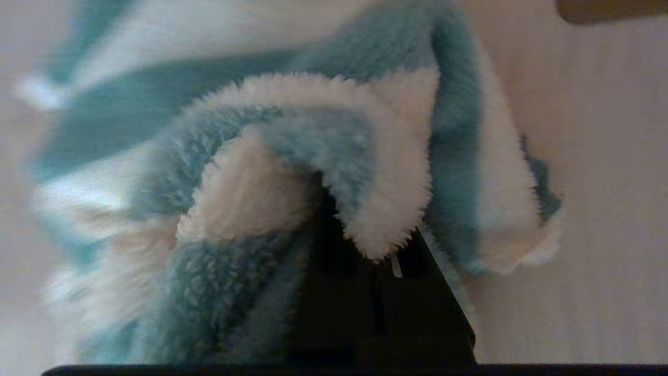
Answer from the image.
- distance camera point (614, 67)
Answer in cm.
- 11.5 cm
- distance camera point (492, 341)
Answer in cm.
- 13.5 cm
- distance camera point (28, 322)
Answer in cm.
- 24.6 cm
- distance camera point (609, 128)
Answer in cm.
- 11.6 cm
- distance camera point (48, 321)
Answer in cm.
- 23.9 cm
